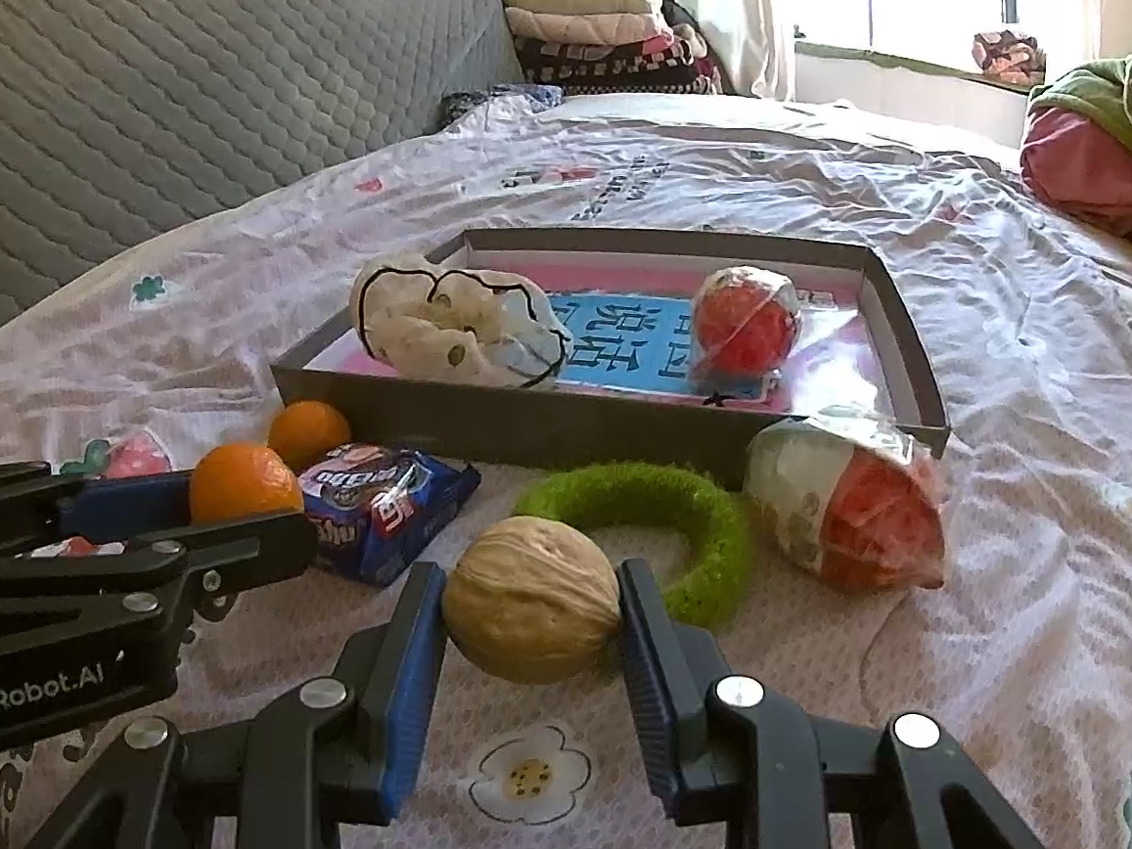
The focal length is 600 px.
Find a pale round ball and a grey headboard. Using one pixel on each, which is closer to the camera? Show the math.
Pale round ball: at (530, 603), depth ≈ 10.0 cm
Grey headboard: at (96, 86), depth ≈ 55.4 cm
Depths: 10.0 < 55.4
Closer: pale round ball
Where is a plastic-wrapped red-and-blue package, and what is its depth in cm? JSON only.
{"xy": [373, 501], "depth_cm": 19.4}
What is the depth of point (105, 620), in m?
0.08
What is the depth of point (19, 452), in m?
0.26
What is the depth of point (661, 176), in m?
0.62
